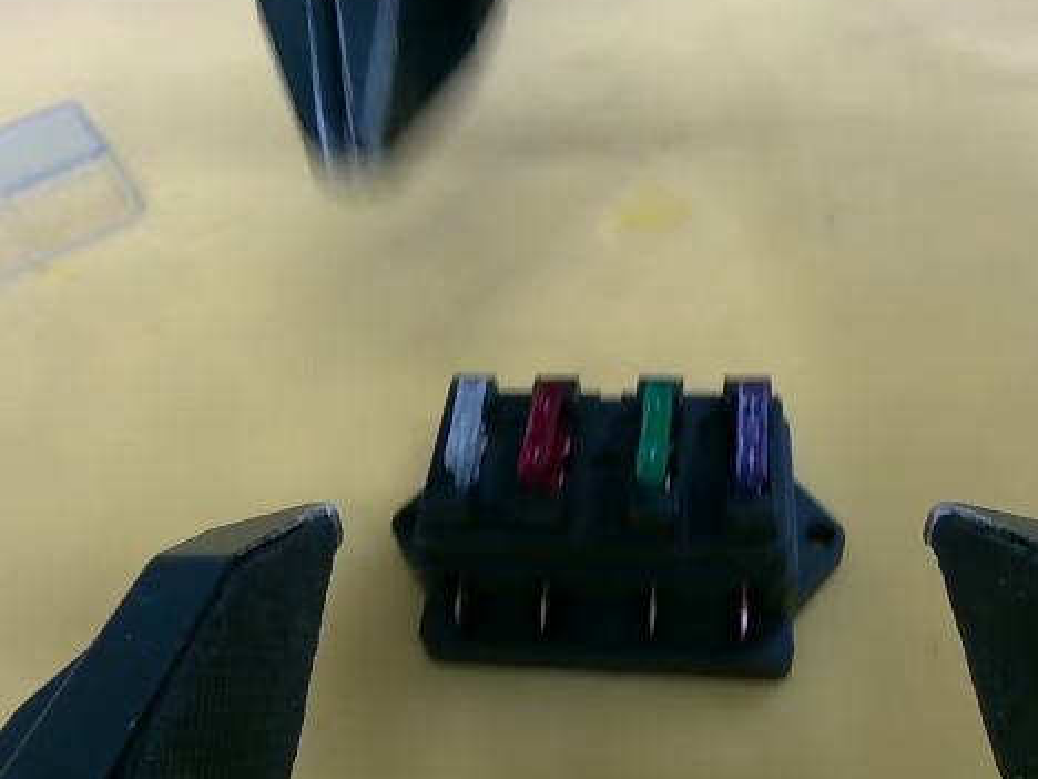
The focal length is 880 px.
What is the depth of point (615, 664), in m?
0.15
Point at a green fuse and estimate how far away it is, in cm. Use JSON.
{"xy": [655, 431], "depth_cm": 13.7}
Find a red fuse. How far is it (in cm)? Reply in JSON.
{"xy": [546, 429], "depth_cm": 14.1}
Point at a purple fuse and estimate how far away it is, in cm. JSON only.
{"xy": [755, 391], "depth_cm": 14.1}
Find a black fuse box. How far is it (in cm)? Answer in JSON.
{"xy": [577, 562], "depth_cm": 13.9}
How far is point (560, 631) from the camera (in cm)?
14.6
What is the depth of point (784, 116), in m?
0.24
